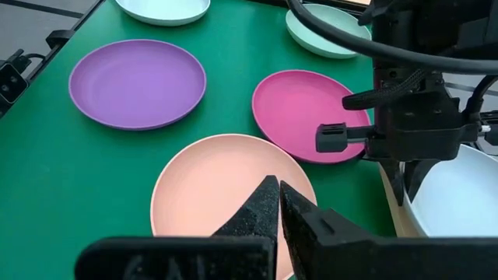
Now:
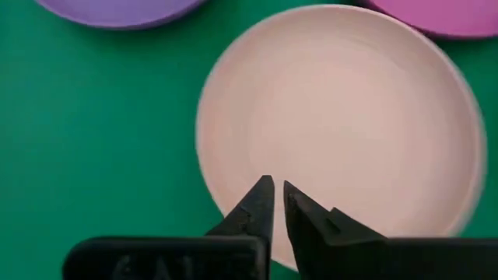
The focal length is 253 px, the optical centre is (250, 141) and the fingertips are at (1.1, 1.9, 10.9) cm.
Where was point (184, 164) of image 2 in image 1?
[139, 217]
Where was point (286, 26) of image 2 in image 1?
[218, 142]
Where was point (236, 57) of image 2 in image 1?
[187, 155]
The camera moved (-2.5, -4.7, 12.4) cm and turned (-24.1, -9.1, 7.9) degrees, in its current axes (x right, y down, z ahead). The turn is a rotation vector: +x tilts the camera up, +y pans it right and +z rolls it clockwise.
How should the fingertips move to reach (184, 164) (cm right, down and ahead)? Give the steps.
Same point in image 1: (139, 217)
Lens distortion: small
Without the rotation = (139, 217) rotated by (24.1, 9.1, -7.9) degrees = (191, 118)
Parallax in y = 118 - 164 = -46 px
Pixels from centre = 118 - 141 = -23 px
Depth = (focal length · move down - pixels from centre · move ahead) / parallax = (253 · (-4.7) - (-23) · 12.4) / (-46) = (-1189.1 - (-285.2)) / (-46) = -903.9 / (-46) = 19.6 cm
Right of the camera = (x - centre x) · depth / focal length = (184 - 250) · 19.6 / 253 = -5.1 cm
Down from the camera = (y - centre y) · depth / focal length = (164 - 141) · 19.6 / 253 = 1.8 cm
From the fingertips = (right, down, depth) - fingertips = (-5.1, 1.8, 19.6) - (1.1, 1.9, 10.9) = (-6.2, -0.1, 8.7) cm
Is that point where the fingertips would close? no
